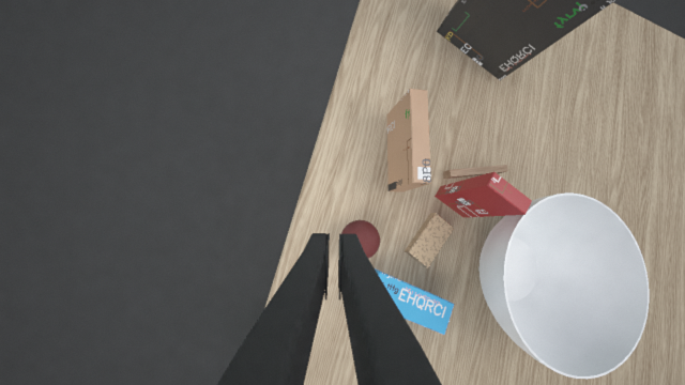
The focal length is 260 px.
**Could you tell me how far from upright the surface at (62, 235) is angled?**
around 90°

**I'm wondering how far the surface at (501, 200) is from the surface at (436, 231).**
around 7.6 centimetres

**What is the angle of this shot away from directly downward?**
around 14°

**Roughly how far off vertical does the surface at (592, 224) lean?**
around 17°

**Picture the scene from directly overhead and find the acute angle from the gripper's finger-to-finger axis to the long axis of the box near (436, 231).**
around 53°

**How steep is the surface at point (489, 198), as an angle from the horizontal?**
around 90°

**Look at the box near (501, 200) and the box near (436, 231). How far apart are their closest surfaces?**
around 2.0 centimetres

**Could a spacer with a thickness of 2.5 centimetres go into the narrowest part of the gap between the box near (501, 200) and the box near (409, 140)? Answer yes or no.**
yes

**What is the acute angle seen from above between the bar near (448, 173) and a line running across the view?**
around 7°

